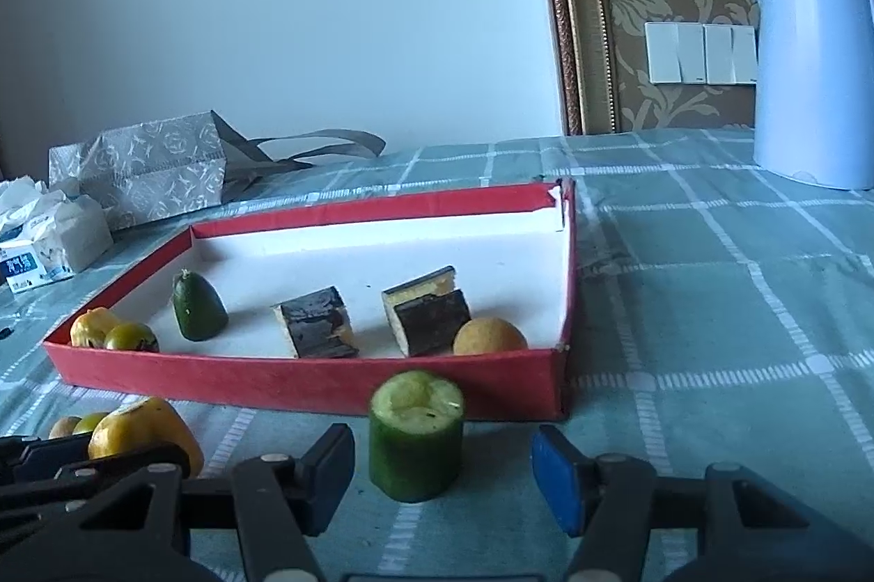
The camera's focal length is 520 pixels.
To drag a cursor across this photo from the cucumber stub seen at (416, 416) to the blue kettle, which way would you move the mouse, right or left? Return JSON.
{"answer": "right"}
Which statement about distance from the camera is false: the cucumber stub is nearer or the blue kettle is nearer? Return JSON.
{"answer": "the blue kettle is nearer"}
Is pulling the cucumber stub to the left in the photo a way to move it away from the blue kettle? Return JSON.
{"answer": "yes"}
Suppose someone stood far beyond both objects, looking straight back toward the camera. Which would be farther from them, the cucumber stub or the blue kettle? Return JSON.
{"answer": "the cucumber stub"}
